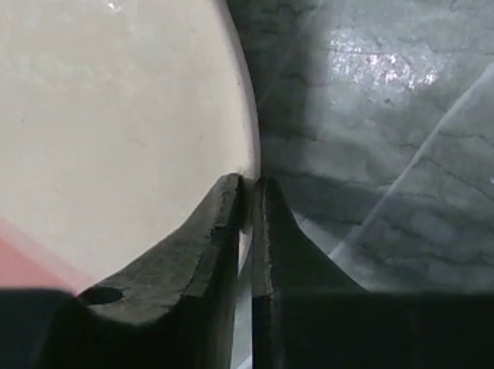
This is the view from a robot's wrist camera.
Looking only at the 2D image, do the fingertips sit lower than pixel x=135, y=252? no
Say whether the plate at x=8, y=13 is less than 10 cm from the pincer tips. yes
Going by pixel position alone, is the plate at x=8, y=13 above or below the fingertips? above
